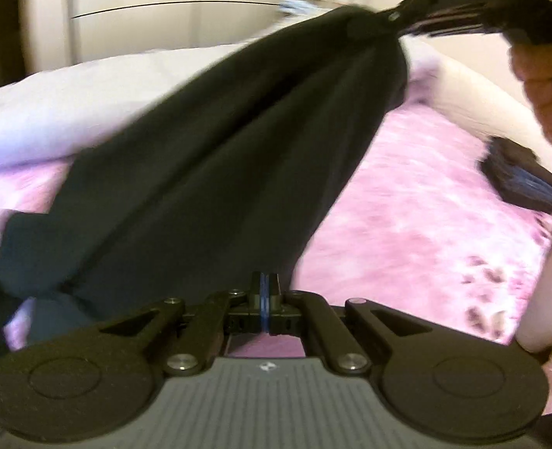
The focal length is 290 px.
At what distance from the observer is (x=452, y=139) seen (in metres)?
0.922

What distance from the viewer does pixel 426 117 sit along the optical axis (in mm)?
1005

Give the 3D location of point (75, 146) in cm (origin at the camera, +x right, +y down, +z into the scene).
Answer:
(-41.7, -16.1, 48.3)

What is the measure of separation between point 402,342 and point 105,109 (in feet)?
2.133

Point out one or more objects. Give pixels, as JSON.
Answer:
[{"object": "dark garment", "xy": [234, 155]}, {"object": "pink bedspread", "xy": [428, 225]}]

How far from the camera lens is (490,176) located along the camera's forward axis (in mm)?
721

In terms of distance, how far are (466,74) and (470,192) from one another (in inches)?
23.21

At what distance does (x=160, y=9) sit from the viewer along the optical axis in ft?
4.396

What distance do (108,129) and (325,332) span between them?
606mm

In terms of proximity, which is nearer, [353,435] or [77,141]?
[353,435]

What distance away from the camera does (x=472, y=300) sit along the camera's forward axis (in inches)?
16.87

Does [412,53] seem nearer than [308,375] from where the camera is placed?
No

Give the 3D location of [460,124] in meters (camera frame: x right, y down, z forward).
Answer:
(0.738, -0.393, 0.941)

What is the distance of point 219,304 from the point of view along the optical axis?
3.68 inches

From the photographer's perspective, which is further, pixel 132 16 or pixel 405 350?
pixel 132 16

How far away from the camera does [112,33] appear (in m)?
1.289

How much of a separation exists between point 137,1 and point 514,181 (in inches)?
81.10

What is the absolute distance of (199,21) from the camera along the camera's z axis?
152.2cm
